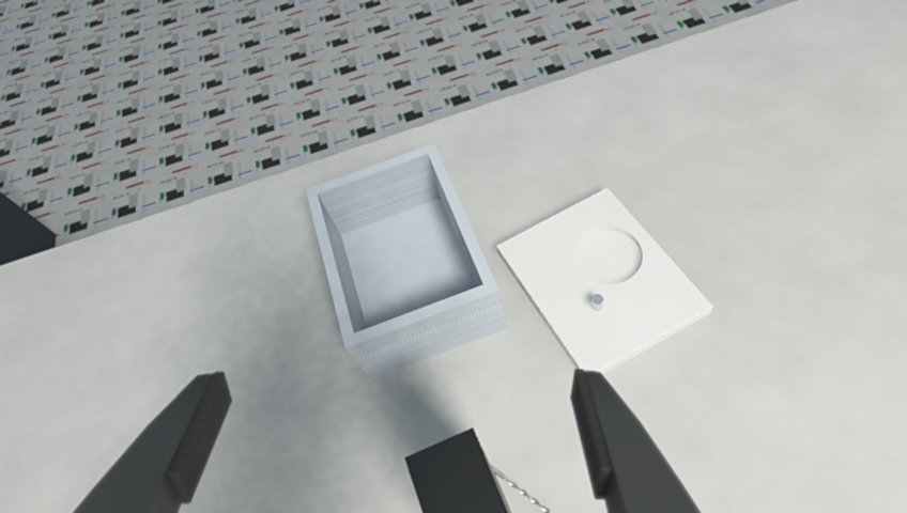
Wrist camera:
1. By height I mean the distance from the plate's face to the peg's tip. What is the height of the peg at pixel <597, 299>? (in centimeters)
Around 1.1 centimetres
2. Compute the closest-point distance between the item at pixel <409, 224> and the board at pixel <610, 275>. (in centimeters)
Around 1.8 centimetres
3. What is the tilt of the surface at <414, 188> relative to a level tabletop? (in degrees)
Around 90 degrees
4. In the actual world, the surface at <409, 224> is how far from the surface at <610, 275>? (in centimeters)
Around 17.1 centimetres
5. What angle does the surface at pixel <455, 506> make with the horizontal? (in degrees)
Around 0 degrees
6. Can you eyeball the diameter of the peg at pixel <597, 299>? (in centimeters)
Around 0.8 centimetres
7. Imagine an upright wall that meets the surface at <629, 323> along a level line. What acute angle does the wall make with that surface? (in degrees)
Around 90 degrees
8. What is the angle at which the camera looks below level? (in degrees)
Around 57 degrees
